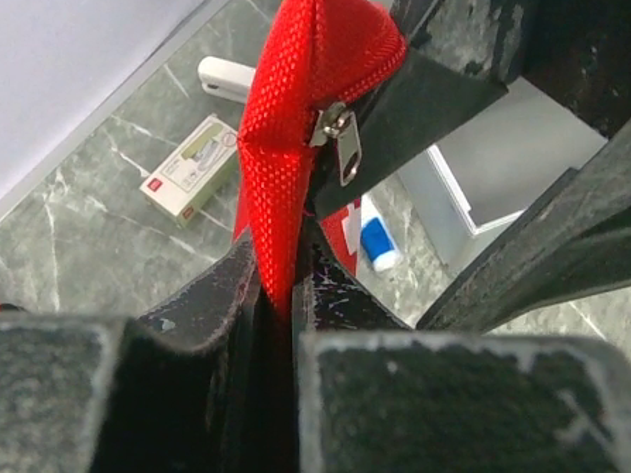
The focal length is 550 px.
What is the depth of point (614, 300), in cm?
51.7
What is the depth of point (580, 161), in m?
0.584
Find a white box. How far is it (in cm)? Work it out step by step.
Position in the image: (196, 167)
Edge pixels: (161, 206), (231, 129)
Size in pixels = √((231 − 161)² + (206 − 129)²) = 104 px
Real size ≈ 10.9 cm
Depth = focal length × real size ÷ size in pixels = 550 × 10.9 ÷ 104 = 57.6 cm
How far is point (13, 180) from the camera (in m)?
0.617
